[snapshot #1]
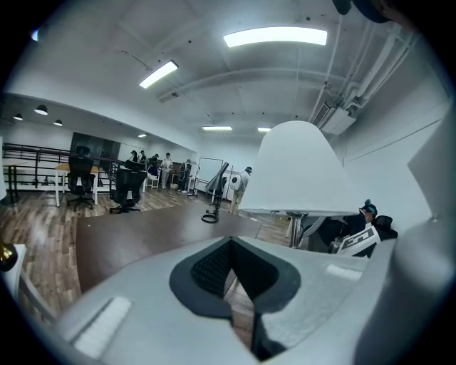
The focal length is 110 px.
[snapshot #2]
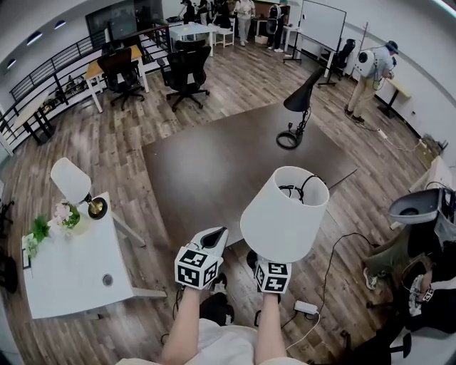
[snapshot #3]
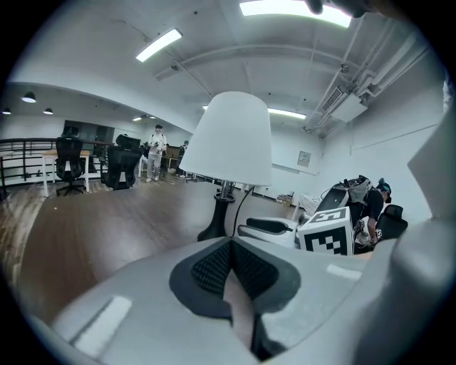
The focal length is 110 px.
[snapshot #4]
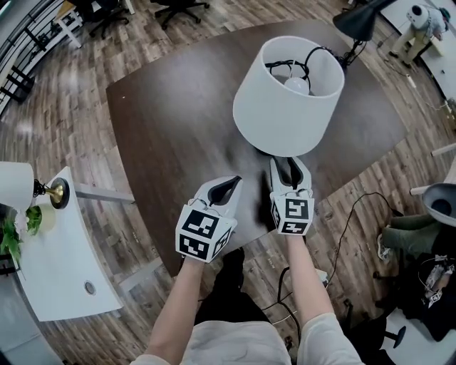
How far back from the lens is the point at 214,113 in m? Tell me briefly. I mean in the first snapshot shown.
Somewhere near 3.34 m.
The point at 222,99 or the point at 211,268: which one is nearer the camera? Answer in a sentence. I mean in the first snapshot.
Pretty sure it's the point at 211,268.
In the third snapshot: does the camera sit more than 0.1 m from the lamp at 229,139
Yes.
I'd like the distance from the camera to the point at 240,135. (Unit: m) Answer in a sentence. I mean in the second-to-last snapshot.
The point at 240,135 sits about 0.16 m away.
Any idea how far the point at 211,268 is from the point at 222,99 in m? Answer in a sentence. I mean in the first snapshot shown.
They're about 3.61 m apart.
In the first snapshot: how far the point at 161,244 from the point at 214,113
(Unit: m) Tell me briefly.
Estimated: 4.02 m.
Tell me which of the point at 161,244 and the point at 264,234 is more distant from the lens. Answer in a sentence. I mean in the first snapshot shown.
The point at 264,234 is more distant.
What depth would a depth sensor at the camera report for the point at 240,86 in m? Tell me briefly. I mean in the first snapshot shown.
Depth: 2.04 m.
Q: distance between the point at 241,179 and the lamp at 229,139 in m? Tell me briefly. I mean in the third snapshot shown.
Looks like 0.07 m.
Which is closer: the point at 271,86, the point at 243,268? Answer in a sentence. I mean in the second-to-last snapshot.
That would be the point at 243,268.
